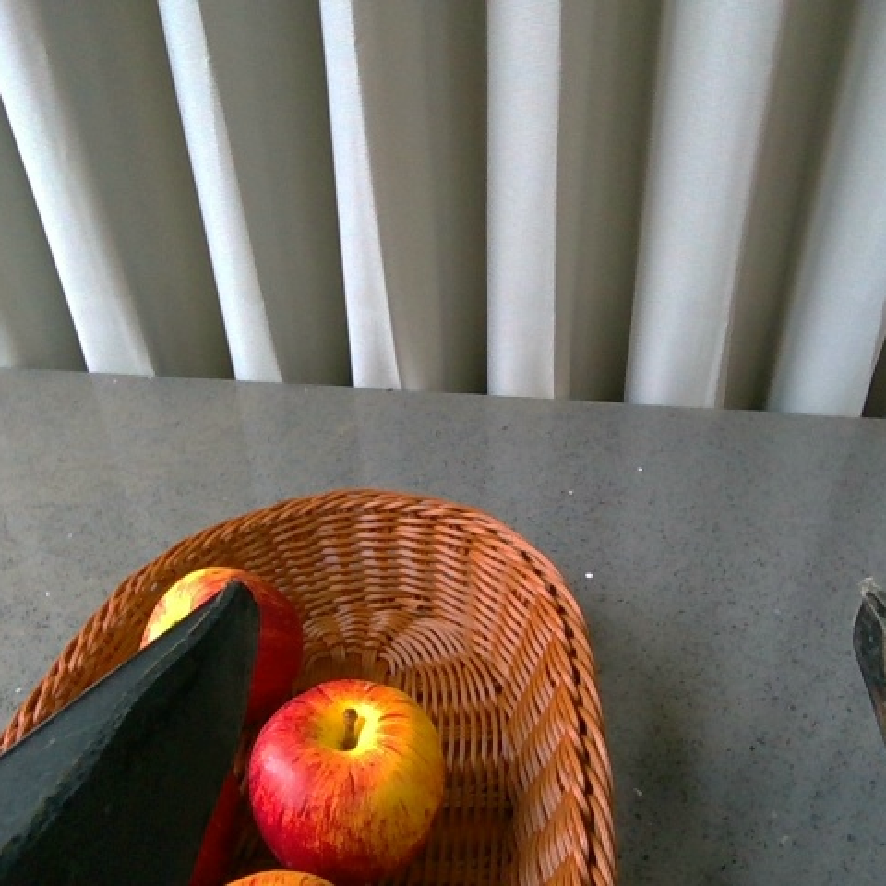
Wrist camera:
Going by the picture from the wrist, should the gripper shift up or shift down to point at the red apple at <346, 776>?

down

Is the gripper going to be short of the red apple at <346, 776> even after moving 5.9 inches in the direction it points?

no

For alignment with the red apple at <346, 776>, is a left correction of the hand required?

yes

